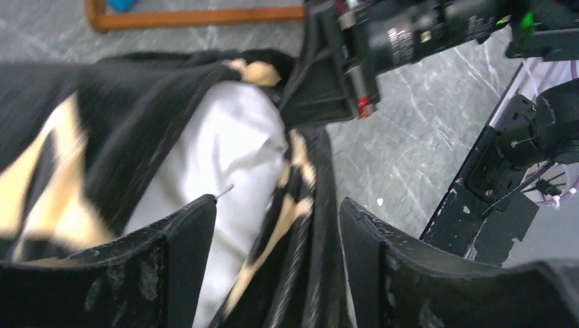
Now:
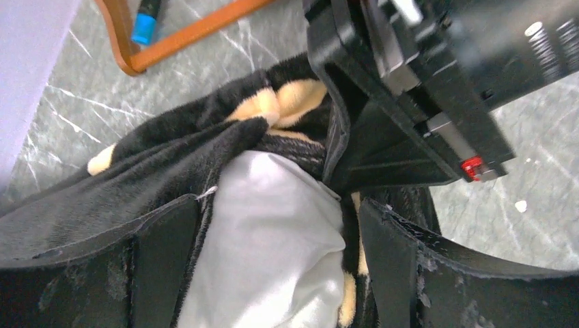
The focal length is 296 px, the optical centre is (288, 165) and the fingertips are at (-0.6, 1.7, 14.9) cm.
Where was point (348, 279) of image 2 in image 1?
[286, 163]
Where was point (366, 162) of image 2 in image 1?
[308, 98]
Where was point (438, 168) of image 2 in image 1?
[345, 105]
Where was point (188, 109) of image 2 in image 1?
[174, 57]
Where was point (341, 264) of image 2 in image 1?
[283, 155]
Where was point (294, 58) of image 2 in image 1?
[265, 50]
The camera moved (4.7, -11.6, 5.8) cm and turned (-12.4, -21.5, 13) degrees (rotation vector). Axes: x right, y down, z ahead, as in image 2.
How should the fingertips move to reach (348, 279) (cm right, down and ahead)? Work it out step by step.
Same point in image 1: (286, 163)
Lens distortion: small
With the camera's turn undone = (286, 163) rotated by (12.4, 21.5, -13) degrees = (395, 82)
Disparity in y = 82 - 279 = -197 px
Pixels from centre = 82 - 165 = -83 px
Depth = (focal length * move down - pixels from centre * move ahead) / disparity = (296 * (-11.6) - (-83) * 5.8) / (-197) = (-3433.6 - (-481.4)) / (-197) = -2952.2 / (-197) = 15.0 cm
Right of the camera = (x - centre x) * depth / focal length = (348 - 288) * 15.0 / 296 = 3.0 cm
Down from the camera = (y - centre y) * depth / focal length = (279 - 165) * 15.0 / 296 = 5.8 cm
Offset = (right, down, depth) - fingertips = (3.0, 5.8, 15.0) - (-0.6, 1.7, 14.9) = (3.6, 4.1, 0.1) cm
Between the fingers? no
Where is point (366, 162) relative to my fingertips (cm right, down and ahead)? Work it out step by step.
Same point in image 1: (308, 98)
Lens distortion: small
With the camera's turn undone = (308, 98) rotated by (12.4, 21.5, -13) degrees = (407, -2)
Disparity in y = -2 - 162 = -164 px
Pixels from centre = -2 - 165 = -167 px
Depth = (focal length * move down - pixels from centre * move ahead) / disparity = (296 * (-11.6) - (-167) * 5.8) / (-164) = (-3433.6 - (-968.6)) / (-164) = -2465 / (-164) = 15.0 cm
Right of the camera = (x - centre x) * depth / focal length = (366 - 288) * 15.0 / 296 = 4.0 cm
Down from the camera = (y - centre y) * depth / focal length = (162 - 165) * 15.0 / 296 = -0.2 cm
Offset = (right, down, depth) - fingertips = (4.0, -0.2, 15.0) - (-0.6, 1.7, 14.9) = (4.6, -1.9, 0.1) cm
Between the fingers? no
